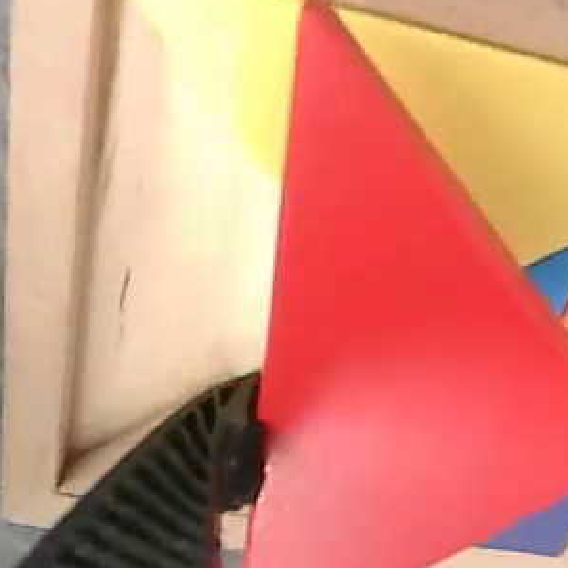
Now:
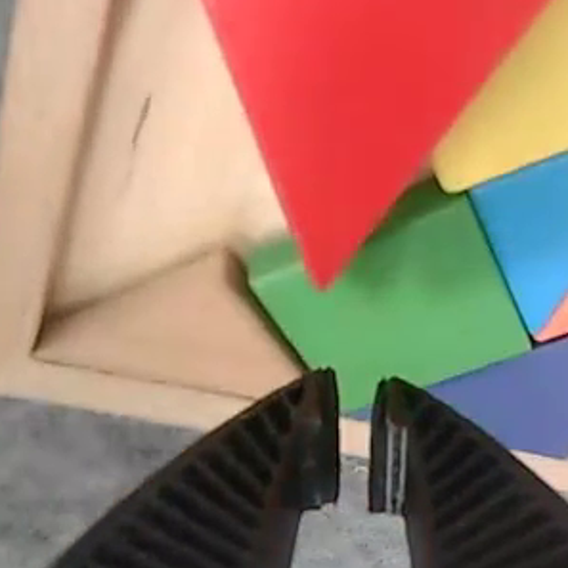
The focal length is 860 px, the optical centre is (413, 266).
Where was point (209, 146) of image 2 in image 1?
[184, 303]
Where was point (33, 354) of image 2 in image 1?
[58, 489]
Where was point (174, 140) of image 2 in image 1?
[155, 301]
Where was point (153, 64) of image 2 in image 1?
[128, 243]
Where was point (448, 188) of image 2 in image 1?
moved
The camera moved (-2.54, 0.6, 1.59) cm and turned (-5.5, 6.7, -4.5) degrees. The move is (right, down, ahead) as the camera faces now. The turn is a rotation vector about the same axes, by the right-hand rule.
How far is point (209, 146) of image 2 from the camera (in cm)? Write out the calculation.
Same point in image 1: (184, 303)
Lens distortion: small
Corrected for the turn = (184, 303) rotated by (5.5, -6.7, 4.5) degrees = (73, 197)
Disparity in x = 73 - 209 = -136 px
Pixels from centre = 73 - 413 = -340 px
Depth = (focal length × move right - pixels from centre × move ahead) / disparity = (860 × (-2.54) - (-340) × 1.59) / (-136) = (-2184.4 - (-540.6)) / (-136) = -1643.8 / (-136) = 12.1 cm
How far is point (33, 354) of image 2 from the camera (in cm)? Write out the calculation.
Same point in image 1: (58, 489)
Lens distortion: small
Corrected for the turn = (58, 489) rotated by (5.5, -6.7, 4.5) degrees = (-72, 380)
Disparity in x = -72 - 33 = -105 px
Pixels from centre = -72 - 413 = -485 px
Depth = (focal length × move right - pixels from centre × move ahead) / disparity = (860 × (-2.54) - (-485) × 1.59) / (-105) = (-2184.4 - (-771.15)) / (-105) = -1413.25 / (-105) = 13.5 cm
